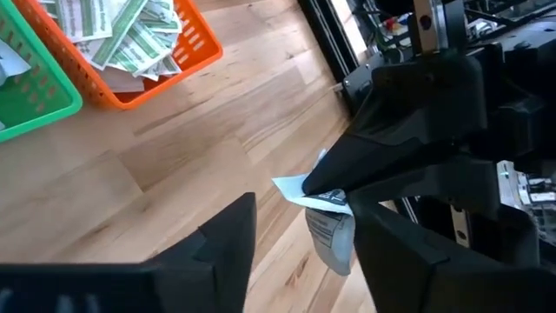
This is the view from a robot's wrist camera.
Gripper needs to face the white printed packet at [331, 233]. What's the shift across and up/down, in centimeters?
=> right 1.0 centimeters and down 0.9 centimeters
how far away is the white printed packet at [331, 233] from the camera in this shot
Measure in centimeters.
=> 10.9 centimeters
